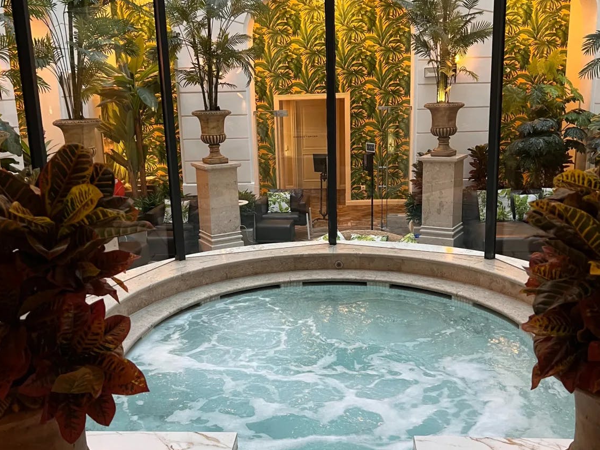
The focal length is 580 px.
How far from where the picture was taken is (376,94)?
632 centimetres

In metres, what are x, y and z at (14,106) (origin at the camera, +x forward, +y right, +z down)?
(5.10, -2.53, -1.05)

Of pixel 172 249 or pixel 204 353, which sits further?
pixel 172 249

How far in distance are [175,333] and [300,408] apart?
161 cm

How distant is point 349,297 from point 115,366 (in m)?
4.25

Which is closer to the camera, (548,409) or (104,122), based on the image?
(548,409)

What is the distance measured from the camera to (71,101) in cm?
553

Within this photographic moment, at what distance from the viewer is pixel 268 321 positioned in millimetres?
5091

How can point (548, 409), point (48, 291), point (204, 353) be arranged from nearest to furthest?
point (48, 291)
point (548, 409)
point (204, 353)

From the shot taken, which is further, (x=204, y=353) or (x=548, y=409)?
(x=204, y=353)

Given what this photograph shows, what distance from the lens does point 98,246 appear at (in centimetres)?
154

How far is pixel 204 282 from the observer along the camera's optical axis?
5815 mm

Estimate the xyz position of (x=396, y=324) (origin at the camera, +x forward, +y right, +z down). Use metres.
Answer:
(4.93, 0.82, 0.85)

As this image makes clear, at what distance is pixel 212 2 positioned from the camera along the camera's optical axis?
5.95 m

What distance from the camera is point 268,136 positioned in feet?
20.8

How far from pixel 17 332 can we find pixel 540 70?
5281 mm

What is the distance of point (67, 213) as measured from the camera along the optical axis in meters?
1.44

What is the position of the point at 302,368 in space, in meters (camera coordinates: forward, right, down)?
(4.23, 0.02, 1.05)

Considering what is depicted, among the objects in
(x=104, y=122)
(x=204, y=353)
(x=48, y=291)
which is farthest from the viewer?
(x=104, y=122)

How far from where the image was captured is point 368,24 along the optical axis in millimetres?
6225

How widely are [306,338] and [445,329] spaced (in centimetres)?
116

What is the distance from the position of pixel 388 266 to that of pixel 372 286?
330 millimetres

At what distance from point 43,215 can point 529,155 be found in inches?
197
